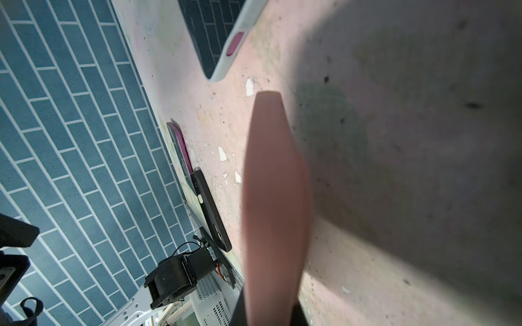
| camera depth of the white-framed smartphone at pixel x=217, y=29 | 11.1 centimeters |
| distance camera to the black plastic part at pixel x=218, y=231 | 36.1 centimeters |
